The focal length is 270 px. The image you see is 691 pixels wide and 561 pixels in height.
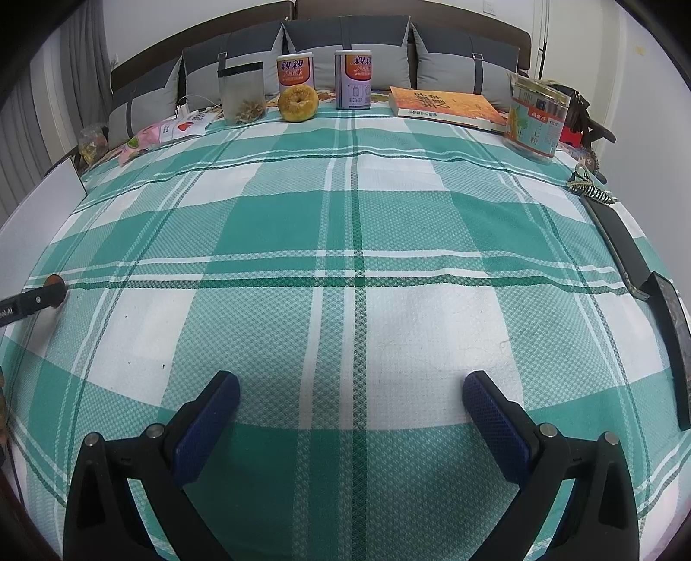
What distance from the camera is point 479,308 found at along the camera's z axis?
0.439 feet

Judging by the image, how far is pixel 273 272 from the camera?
0.153 metres

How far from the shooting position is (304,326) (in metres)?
0.130

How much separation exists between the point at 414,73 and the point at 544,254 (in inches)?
50.58

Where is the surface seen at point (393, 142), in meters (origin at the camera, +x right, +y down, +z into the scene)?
(0.053, -0.185, 0.278)

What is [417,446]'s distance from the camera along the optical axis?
94 millimetres

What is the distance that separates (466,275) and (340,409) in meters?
0.105

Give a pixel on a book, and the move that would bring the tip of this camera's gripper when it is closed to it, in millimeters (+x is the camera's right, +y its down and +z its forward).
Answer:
[447,106], offset (171, -371, 226)

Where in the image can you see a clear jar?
(538,119)

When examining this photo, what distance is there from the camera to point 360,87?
0.354m

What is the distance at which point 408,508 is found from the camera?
0.255 feet

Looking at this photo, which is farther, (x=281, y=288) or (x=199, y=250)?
(x=199, y=250)

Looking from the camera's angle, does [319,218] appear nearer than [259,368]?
No

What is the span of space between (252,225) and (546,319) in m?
0.207

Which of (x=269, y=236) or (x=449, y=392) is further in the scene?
(x=269, y=236)

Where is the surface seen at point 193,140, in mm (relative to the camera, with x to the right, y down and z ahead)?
(-282, -283, 357)

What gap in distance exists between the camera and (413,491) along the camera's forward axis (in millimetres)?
82

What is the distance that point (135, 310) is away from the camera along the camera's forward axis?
0.446 ft

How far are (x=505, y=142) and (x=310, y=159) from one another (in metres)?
0.314
